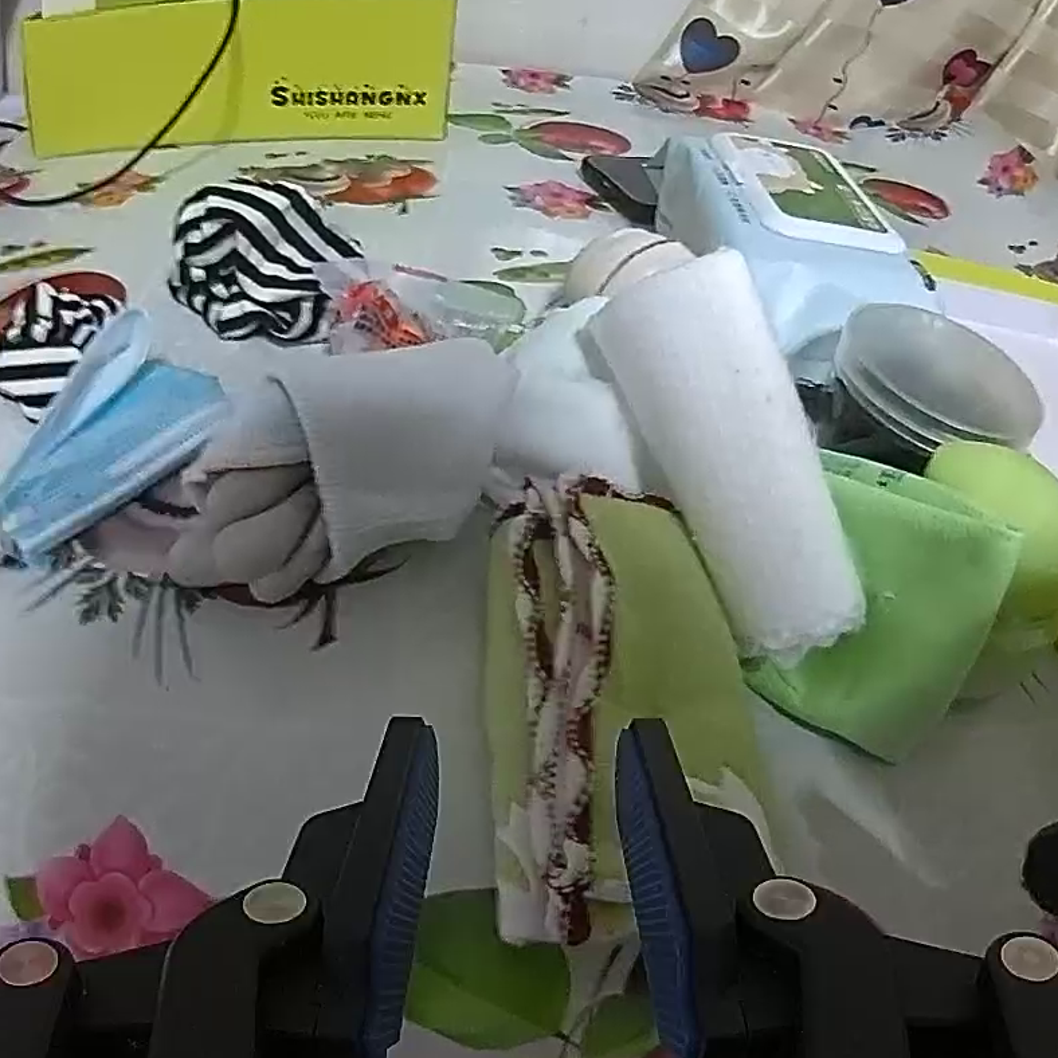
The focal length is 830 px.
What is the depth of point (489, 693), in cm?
19.4
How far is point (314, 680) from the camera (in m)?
0.195
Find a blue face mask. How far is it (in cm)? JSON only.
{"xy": [132, 418], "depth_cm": 21.9}
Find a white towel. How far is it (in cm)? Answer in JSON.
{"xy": [692, 357], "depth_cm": 19.2}
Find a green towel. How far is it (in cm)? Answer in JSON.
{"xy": [937, 563], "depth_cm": 17.1}
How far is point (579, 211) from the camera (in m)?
0.402
